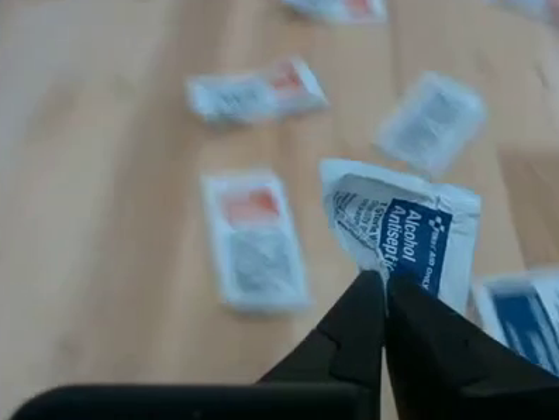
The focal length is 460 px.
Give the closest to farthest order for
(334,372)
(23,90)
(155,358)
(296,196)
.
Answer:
(334,372) → (155,358) → (296,196) → (23,90)

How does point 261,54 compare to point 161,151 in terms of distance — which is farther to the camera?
point 261,54

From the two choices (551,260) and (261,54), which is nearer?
(551,260)

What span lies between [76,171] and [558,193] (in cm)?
21.0

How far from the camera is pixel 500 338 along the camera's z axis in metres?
0.15

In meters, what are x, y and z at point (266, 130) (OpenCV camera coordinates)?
(-0.005, -0.037, 0.216)

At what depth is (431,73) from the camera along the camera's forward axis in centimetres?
22.7

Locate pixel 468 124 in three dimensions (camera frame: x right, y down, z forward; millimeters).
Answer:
(89, -40, 206)

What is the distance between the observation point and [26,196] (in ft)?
0.68

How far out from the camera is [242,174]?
0.664ft

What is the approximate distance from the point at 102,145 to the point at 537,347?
200 millimetres

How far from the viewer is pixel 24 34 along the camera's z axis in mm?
272

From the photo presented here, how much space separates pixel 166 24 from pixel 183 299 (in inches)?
6.63

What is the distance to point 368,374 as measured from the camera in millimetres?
59

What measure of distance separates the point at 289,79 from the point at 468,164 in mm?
98

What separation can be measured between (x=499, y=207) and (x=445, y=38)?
11.2 centimetres

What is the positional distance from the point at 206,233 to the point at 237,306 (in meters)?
0.04

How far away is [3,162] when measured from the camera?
0.22 metres

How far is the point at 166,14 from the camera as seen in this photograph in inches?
10.74

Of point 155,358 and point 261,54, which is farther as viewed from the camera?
point 261,54

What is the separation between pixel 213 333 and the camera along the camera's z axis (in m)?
0.17

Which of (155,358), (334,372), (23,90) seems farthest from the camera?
(23,90)

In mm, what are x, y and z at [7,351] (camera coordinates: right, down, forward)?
(-93, 49, 170)
